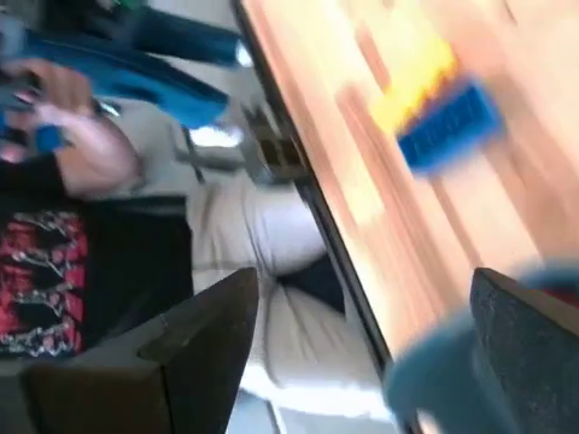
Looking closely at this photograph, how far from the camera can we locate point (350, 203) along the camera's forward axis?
0.338 meters

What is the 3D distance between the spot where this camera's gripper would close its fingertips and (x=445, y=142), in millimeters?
171

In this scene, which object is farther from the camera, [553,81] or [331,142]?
[331,142]

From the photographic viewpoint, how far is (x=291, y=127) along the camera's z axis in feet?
1.293

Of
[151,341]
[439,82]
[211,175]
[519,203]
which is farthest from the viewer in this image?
[211,175]

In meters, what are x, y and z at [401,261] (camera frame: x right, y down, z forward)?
(0.088, 0.034, 0.299)

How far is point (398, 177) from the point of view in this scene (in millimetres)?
298

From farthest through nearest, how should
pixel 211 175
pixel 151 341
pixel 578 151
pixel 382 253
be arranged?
1. pixel 211 175
2. pixel 382 253
3. pixel 578 151
4. pixel 151 341

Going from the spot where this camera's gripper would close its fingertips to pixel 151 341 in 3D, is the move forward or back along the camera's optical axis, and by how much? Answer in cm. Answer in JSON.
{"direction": "back", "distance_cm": 4.1}

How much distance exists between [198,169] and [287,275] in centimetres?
35.7

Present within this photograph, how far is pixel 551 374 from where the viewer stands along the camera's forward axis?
68mm

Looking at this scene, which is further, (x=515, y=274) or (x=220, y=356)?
(x=515, y=274)

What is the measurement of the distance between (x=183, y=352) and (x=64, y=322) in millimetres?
737

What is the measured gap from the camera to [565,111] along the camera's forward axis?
20.7 centimetres

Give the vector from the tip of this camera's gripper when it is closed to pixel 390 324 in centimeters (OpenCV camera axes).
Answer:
(6.0, 6.8, 20.2)

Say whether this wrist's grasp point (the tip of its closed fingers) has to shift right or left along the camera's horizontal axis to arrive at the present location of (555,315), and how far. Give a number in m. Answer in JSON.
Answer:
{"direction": "right", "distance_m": 0.029}

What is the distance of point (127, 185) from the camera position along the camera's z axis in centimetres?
88.1

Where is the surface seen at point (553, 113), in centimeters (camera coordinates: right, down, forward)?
(15.4, -6.0, 21.2)

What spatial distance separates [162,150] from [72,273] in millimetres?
323

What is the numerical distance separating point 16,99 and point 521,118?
1.741 ft

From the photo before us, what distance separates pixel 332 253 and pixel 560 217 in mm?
190

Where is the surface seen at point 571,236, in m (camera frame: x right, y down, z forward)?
(0.161, 0.011, 0.207)

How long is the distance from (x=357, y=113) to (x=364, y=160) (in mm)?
41

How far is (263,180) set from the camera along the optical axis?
34.5cm

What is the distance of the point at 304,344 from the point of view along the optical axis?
691 mm

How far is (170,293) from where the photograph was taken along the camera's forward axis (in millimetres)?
770

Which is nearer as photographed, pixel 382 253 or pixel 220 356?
pixel 220 356
